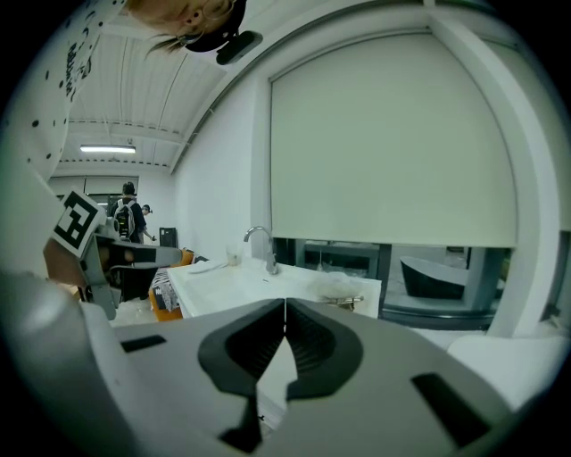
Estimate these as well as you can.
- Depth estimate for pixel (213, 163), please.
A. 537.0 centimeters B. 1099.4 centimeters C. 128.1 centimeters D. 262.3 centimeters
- C
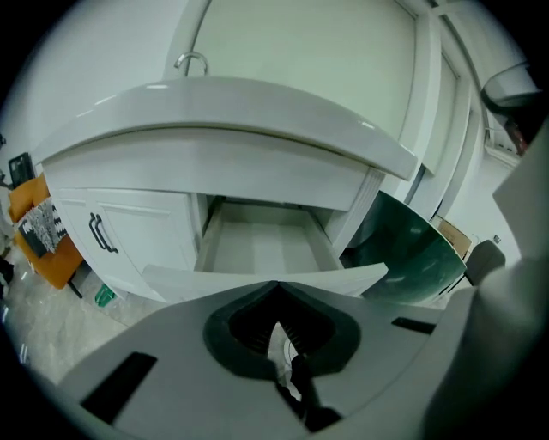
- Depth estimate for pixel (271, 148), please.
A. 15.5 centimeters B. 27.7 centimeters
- A
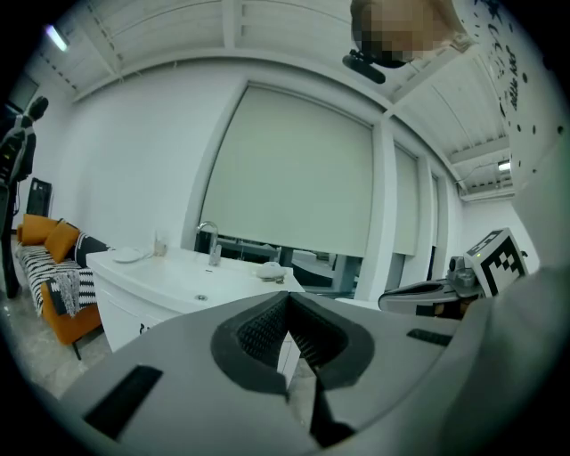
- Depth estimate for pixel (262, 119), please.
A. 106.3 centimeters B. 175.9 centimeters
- A
